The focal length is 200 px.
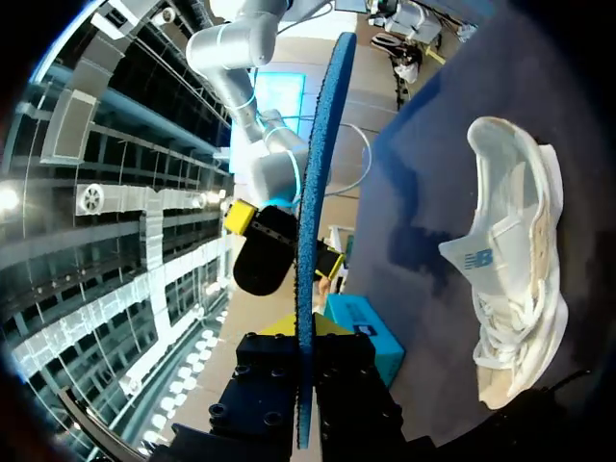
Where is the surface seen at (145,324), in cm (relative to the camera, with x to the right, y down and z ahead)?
(-388.2, 214.9, 341.9)

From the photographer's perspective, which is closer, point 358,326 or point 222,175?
point 358,326

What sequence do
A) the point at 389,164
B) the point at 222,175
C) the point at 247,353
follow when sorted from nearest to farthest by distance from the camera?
the point at 247,353 → the point at 389,164 → the point at 222,175

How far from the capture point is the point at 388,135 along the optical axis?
0.623m

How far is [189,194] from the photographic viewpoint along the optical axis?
477.7 cm

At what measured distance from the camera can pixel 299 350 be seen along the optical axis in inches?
2.97

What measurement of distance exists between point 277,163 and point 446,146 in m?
0.341

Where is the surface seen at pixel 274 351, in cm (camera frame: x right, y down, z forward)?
(-1.2, 4.5, 6.9)

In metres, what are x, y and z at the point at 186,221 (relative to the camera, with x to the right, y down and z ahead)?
(-3.427, -0.401, 5.080)

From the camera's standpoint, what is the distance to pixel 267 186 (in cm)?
37.6

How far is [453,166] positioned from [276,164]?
340 millimetres

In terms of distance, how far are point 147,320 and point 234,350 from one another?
3358 mm

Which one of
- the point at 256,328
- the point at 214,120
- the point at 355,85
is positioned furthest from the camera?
the point at 214,120

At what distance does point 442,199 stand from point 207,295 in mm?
7211

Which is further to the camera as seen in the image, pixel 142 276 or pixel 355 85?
pixel 142 276

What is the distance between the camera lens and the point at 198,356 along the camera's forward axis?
436.7 cm

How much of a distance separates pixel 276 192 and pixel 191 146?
5.946 meters

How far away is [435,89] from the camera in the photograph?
12.00 inches

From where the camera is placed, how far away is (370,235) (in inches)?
29.80

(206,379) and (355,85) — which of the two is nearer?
(206,379)

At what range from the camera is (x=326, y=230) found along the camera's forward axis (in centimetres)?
238.3

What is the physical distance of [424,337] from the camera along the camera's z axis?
0.307 meters

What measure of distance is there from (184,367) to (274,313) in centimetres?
397.8
